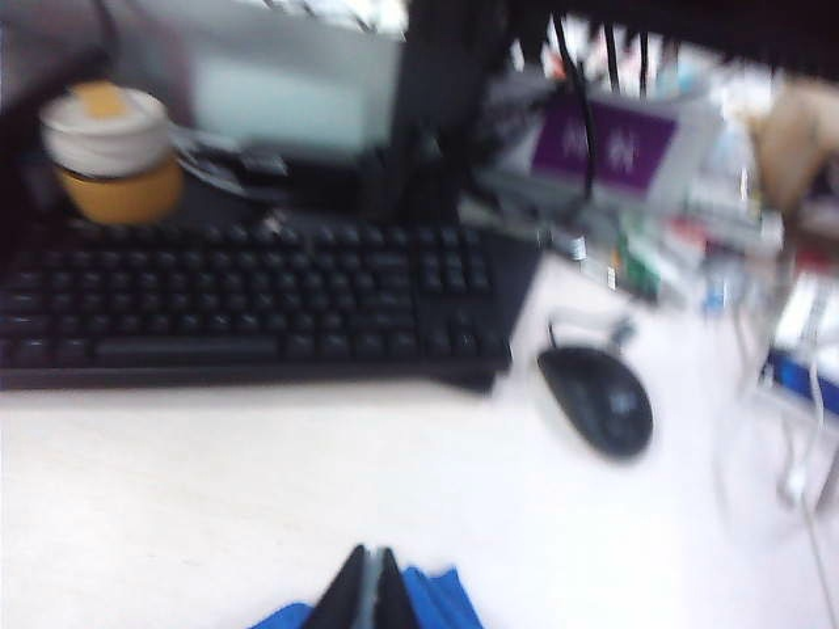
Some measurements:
1. Can I get the width of the black mouse? Don't use digits.
Six centimetres.
2. What distance is the black keyboard from the camera at? Don't use digits.
Forty-three centimetres.
3. how long is the black mouse actually, not in the image
Don't use digits.
Nine centimetres.
4. Depth reading at the black mouse? Don't use digits.
Forty-three centimetres.
